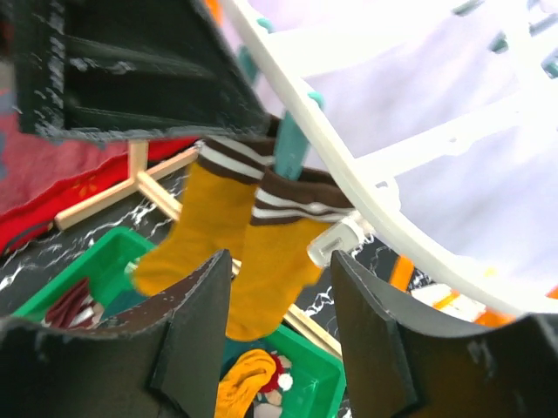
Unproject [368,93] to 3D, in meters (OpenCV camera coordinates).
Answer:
(0.144, -0.200, 0.571)

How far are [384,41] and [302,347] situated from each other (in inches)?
14.86

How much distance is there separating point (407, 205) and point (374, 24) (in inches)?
19.14

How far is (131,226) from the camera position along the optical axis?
53.9 cm

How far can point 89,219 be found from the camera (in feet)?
1.710

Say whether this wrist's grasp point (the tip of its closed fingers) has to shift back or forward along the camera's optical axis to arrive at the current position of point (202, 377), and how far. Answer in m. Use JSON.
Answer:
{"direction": "back", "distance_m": 0.053}

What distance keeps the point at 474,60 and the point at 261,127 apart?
0.459 meters

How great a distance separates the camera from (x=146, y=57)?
0.358ft

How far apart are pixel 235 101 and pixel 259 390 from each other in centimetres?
40.6

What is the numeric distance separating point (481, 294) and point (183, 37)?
15.6cm

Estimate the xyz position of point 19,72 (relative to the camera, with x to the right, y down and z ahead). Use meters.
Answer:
(-0.069, -0.037, 0.088)

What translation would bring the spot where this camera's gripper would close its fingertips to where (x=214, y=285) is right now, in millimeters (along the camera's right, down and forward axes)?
(-21, 5, -37)

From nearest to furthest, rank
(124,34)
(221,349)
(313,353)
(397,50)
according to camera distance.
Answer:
(124,34)
(221,349)
(313,353)
(397,50)

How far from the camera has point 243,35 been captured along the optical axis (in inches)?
7.16

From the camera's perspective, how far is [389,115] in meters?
0.572

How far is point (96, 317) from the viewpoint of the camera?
0.426m

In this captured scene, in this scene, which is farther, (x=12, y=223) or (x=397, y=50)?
(x=397, y=50)

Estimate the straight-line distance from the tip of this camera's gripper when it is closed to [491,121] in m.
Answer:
0.150

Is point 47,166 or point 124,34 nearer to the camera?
point 124,34

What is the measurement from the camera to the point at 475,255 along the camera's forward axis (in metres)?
0.617

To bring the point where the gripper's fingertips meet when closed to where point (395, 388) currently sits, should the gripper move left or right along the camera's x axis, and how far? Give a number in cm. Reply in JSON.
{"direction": "right", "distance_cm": 2.3}

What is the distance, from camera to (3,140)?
43.8 centimetres

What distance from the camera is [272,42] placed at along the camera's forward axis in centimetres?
17.3

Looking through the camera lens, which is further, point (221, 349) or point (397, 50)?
point (397, 50)

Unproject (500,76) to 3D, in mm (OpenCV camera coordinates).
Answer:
(299, -188, 464)

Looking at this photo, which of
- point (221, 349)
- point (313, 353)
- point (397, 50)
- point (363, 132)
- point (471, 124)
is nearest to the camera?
point (221, 349)

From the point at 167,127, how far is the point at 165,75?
0.018 metres
